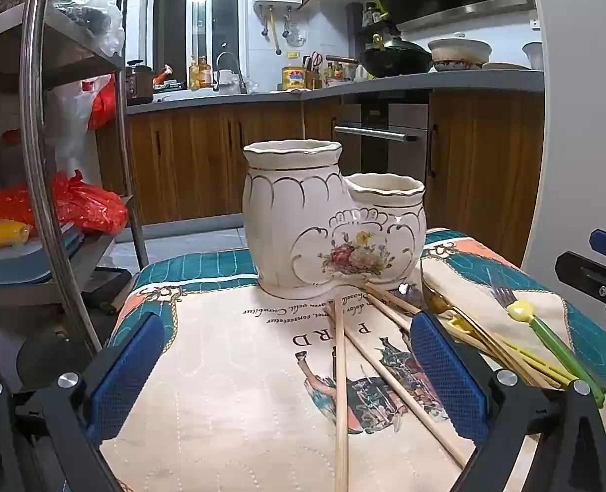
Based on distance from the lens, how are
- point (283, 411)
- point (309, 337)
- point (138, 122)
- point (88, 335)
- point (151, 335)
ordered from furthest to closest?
1. point (138, 122)
2. point (88, 335)
3. point (309, 337)
4. point (283, 411)
5. point (151, 335)

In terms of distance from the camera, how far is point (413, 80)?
728 millimetres

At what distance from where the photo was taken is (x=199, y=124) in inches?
58.95

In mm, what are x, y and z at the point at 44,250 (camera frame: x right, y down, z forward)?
(-368, 11, 321)

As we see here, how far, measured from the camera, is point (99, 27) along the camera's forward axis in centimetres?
39.3

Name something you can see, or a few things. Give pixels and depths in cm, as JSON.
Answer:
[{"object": "cloth", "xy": [239, 427], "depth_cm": 14.8}]

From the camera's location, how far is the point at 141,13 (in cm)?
144.7

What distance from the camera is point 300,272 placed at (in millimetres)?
257

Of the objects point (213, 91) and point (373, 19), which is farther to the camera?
point (213, 91)

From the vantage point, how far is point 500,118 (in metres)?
0.521

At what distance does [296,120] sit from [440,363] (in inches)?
69.18

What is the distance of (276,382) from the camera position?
18.3 cm

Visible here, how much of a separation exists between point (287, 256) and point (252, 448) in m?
0.151

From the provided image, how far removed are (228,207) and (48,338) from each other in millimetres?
1328

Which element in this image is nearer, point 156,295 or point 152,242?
point 156,295

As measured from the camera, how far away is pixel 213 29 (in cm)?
181.5

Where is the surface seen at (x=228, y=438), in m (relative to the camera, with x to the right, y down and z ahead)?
(-0.039, 0.106, 0.140)

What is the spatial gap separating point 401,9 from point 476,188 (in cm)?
124.9
